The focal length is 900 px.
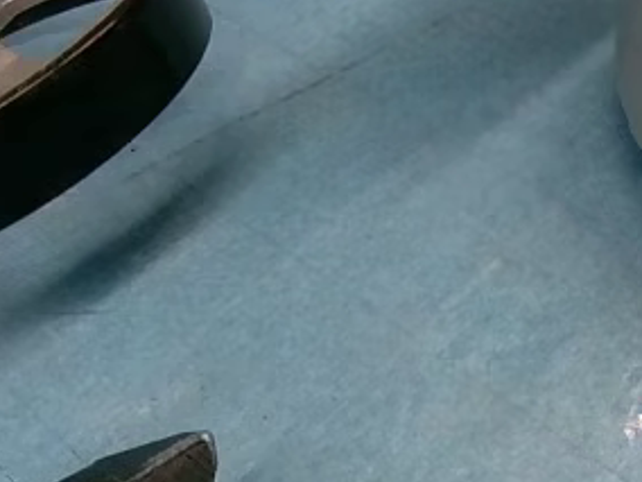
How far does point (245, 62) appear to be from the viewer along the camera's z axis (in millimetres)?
192

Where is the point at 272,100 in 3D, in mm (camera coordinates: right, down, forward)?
(-9, -27, 182)

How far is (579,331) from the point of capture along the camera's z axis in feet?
0.438

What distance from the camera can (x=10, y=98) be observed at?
4.96 inches

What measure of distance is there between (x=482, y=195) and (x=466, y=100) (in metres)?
0.026

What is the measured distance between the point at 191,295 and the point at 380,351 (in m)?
0.035

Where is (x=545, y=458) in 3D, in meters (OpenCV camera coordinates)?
(0.032, 0.031, 0.121)

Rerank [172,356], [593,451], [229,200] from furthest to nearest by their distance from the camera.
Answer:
[229,200], [172,356], [593,451]

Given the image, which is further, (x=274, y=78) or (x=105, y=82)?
(x=274, y=78)

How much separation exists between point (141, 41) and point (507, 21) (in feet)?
0.276

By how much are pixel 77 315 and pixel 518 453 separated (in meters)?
0.076

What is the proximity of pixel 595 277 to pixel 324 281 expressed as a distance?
4.4 centimetres

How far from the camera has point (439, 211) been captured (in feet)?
0.508

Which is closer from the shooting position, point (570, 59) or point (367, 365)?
point (367, 365)

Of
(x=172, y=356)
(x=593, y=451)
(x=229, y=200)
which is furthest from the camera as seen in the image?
(x=229, y=200)

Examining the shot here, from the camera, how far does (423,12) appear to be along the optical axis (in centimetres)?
19.4

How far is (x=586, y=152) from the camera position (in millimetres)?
159

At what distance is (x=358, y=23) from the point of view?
0.195 metres

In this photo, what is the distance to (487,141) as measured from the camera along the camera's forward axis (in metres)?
0.165

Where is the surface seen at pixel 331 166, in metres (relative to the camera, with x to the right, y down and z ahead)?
(0.002, -0.013, 0.166)

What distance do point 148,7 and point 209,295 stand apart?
0.150 ft

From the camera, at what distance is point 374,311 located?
14.3 cm

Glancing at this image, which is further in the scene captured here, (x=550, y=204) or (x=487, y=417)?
(x=550, y=204)
